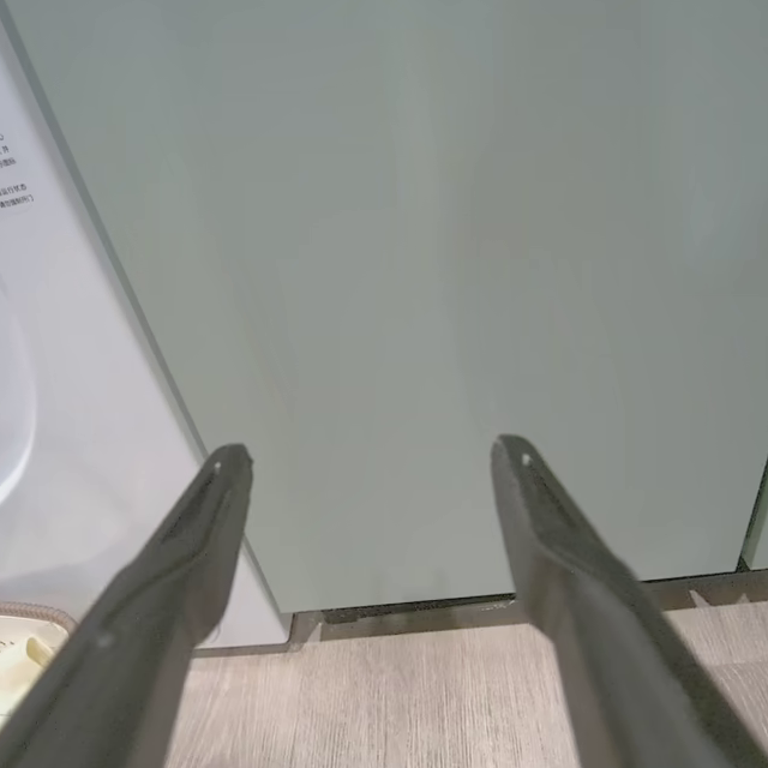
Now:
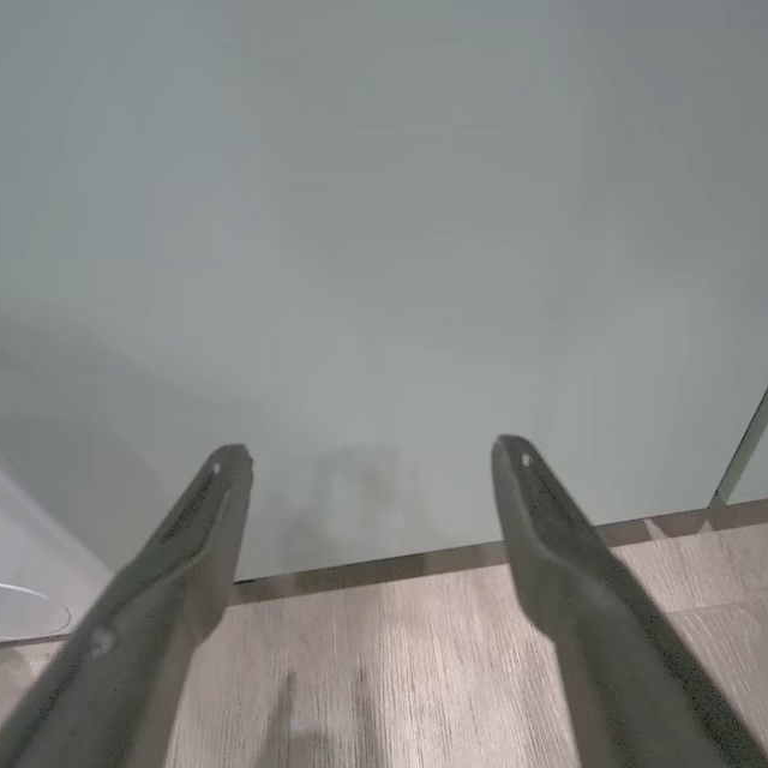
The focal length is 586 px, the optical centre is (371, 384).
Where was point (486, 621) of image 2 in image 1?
[551, 663]
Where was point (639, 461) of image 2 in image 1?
[669, 520]
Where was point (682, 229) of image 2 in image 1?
[676, 349]
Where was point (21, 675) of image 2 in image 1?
hidden
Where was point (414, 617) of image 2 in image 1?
[491, 656]
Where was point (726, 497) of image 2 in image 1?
[751, 558]
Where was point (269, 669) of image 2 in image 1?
[370, 689]
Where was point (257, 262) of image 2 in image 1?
[412, 360]
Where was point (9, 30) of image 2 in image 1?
[310, 241]
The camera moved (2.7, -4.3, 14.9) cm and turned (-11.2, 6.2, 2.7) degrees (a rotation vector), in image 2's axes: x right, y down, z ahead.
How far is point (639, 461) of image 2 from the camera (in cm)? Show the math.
Match in image 1: (669, 520)
Lens distortion: small
Without the rotation = (669, 520) rotated by (11.2, -6.2, -2.7) degrees = (590, 388)
Disparity in y = 388 - 461 = -73 px
Pixels from centre = 388 - 384 = 4 px
Depth = (focal length * move down - pixels from centre * move ahead) / disparity = (586 * (-4.3) - 4 * 14.9) / (-73) = (-2519.8 - 59.6) / (-73) = -2579.4 / (-73) = 35.3 cm
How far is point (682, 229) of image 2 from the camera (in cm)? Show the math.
Match in image 1: (676, 349)
Lens distortion: small
Without the rotation = (676, 349) rotated by (11.2, -6.2, -2.7) degrees = (603, 223)
Disparity in x = 603 - 682 = -79 px
Pixels from centre = 603 - 371 = 232 px
Depth = (focal length * move right - pixels from centre * move ahead) / disparity = (586 * 2.7 - 232 * 14.9) / (-79) = (1582.2 - 3456.8) / (-79) = -1874.6 / (-79) = 23.7 cm
